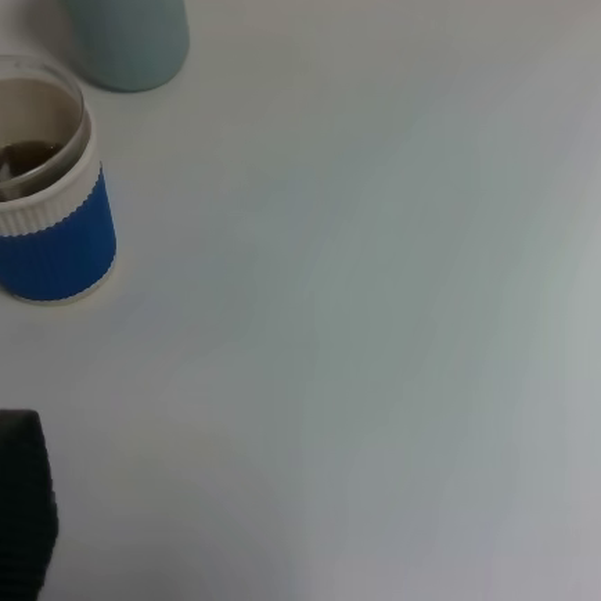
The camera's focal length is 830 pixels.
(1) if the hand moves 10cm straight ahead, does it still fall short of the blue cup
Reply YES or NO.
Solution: YES
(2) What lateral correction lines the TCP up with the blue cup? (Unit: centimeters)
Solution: Should be 13.5cm to the left.
